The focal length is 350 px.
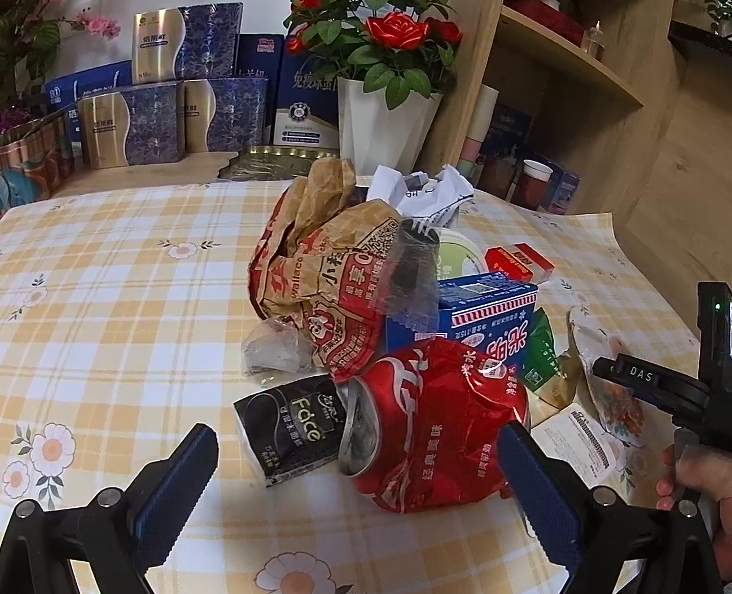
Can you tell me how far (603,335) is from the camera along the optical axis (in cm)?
34.7

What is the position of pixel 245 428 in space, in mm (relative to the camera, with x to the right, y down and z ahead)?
(-66, 71, 173)

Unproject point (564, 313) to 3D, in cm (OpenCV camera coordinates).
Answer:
(23.8, 1.5, 36.8)

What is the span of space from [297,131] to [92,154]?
1.496 ft

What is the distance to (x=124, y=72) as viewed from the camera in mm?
497

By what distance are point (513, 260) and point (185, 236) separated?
1.215 feet

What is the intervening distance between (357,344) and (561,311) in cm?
28.7

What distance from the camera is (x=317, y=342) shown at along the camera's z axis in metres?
0.22

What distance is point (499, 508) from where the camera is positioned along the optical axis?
0.18m

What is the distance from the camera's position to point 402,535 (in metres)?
0.16

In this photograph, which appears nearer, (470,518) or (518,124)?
(470,518)

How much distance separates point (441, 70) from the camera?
451mm

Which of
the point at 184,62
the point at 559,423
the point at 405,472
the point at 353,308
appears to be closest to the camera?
the point at 405,472

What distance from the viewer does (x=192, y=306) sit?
259mm

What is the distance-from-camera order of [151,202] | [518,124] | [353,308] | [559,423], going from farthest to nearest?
[518,124]
[151,202]
[559,423]
[353,308]

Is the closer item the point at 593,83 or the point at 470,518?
the point at 470,518

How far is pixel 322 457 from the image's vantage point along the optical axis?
17.4cm

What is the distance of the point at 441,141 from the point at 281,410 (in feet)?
1.71

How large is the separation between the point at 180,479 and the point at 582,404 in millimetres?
312

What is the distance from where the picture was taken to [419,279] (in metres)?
0.17

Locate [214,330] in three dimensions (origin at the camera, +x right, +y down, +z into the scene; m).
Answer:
(-0.115, 0.024, 0.246)

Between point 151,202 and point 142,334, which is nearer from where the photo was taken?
point 142,334

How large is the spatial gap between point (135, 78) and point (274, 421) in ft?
2.33
